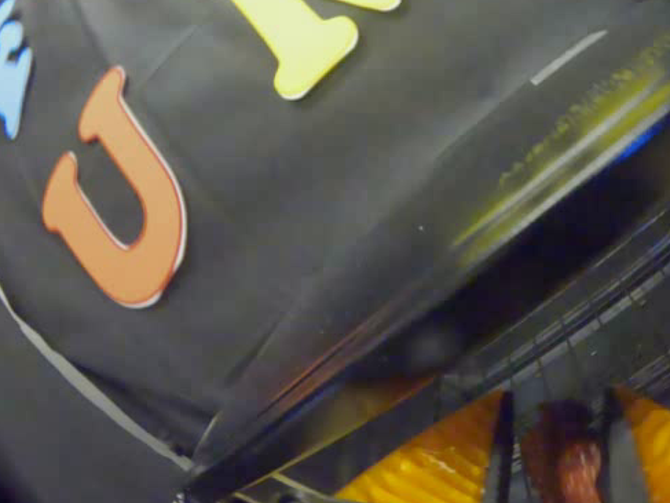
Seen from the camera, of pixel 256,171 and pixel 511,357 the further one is pixel 256,171.
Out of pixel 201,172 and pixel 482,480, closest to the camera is pixel 482,480.
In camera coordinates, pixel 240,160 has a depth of 50 cm.
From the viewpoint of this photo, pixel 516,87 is 38 cm away.
